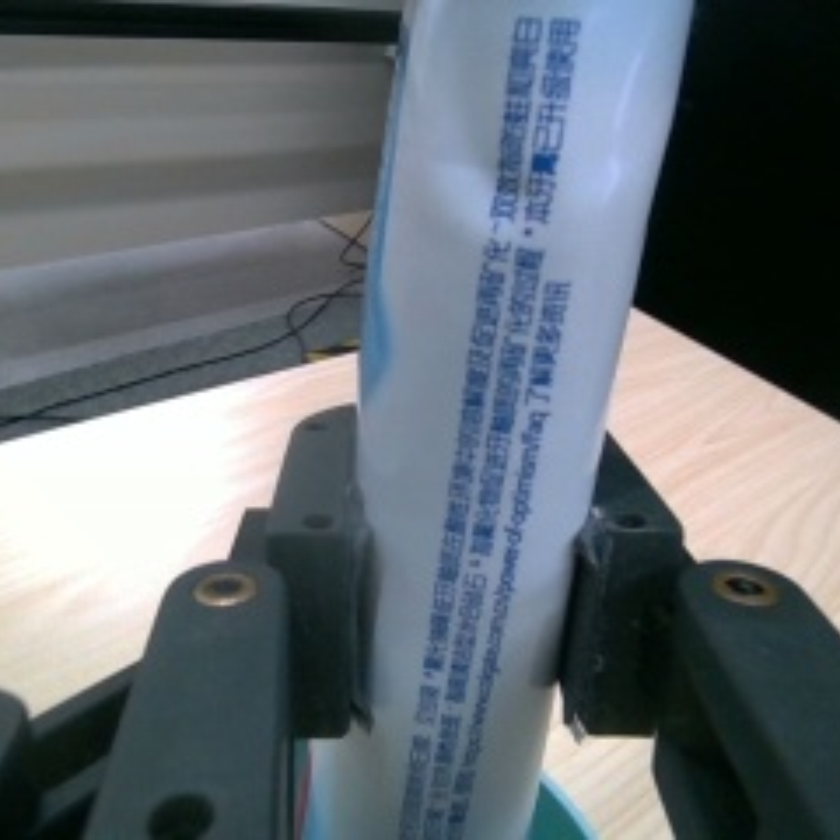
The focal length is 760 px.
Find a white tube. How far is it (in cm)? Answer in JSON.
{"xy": [537, 78], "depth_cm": 6.3}
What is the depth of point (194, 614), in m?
0.068
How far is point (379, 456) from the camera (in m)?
0.080
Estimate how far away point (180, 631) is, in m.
0.066
